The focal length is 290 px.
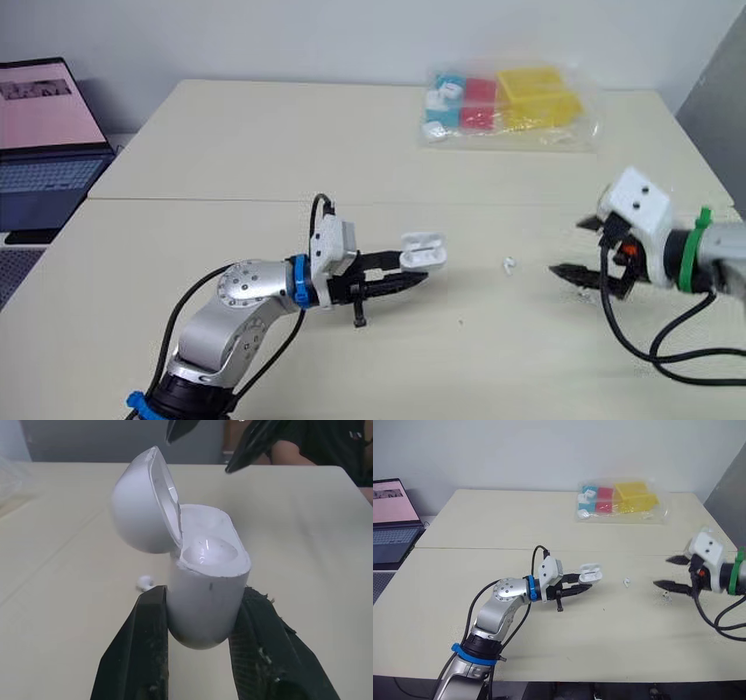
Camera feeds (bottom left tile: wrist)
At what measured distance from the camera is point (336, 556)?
1.027 ft

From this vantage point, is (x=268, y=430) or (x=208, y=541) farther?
(x=268, y=430)

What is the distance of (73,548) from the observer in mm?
345

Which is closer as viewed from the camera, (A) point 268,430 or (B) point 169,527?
(B) point 169,527

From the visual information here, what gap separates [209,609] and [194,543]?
17 millimetres

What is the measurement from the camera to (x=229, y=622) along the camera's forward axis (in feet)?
0.251

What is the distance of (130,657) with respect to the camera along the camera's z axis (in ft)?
0.202

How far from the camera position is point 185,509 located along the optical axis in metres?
0.089

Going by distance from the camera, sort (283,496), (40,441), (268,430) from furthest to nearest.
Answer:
(40,441)
(283,496)
(268,430)

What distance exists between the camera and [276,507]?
1.361 ft

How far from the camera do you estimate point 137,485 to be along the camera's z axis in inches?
2.59

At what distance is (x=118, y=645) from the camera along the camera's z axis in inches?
2.58

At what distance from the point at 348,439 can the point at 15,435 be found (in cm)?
96.8

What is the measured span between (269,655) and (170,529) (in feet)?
0.120

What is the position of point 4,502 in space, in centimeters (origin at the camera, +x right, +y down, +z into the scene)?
(-30.4, -9.5, 46.4)

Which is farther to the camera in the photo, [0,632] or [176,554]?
[0,632]

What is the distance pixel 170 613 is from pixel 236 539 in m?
0.027

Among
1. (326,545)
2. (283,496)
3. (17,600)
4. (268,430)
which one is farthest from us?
(283,496)

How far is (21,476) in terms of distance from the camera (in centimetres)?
45.0

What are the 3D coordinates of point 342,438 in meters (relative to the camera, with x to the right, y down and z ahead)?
(0.481, -0.376, 0.909)

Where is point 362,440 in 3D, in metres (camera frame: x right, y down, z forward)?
(0.546, -0.370, 0.917)
